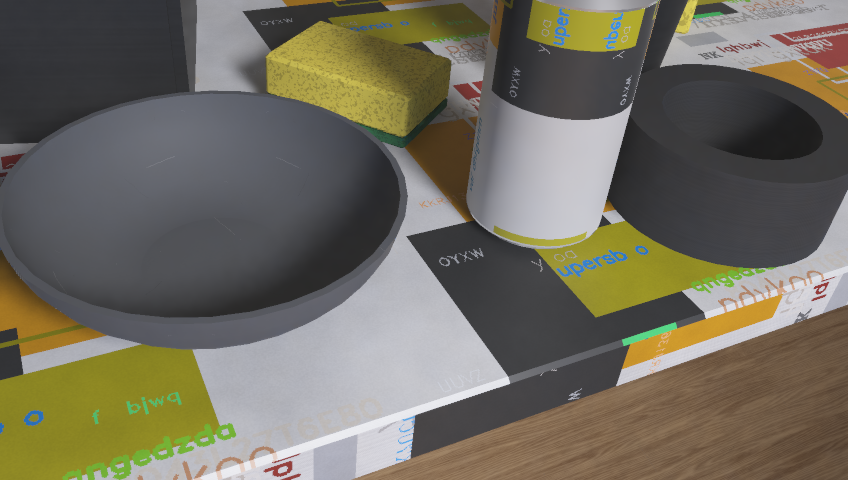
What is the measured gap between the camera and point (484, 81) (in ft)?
1.167

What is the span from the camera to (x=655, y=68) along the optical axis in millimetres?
453

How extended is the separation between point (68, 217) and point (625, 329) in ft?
0.778

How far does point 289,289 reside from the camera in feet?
1.110

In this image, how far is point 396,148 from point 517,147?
0.107 meters

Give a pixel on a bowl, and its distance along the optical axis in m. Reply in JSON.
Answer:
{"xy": [202, 217], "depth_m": 0.372}

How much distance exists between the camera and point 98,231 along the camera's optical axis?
1.144 ft

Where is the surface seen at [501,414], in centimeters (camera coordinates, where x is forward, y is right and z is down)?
(32.7, 3.1, 7.0)

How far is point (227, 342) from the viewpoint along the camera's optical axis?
11.02 inches

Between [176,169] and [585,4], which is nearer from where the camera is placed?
[585,4]

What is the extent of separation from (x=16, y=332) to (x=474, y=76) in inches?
12.08

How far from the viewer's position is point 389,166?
1.146 ft

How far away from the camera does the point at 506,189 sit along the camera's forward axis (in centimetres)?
36.2

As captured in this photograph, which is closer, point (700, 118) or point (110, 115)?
point (110, 115)

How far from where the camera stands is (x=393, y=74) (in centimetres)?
43.9

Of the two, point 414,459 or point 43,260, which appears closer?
point 43,260

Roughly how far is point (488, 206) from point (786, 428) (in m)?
0.933

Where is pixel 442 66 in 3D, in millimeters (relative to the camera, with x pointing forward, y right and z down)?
(453, 10, -96)
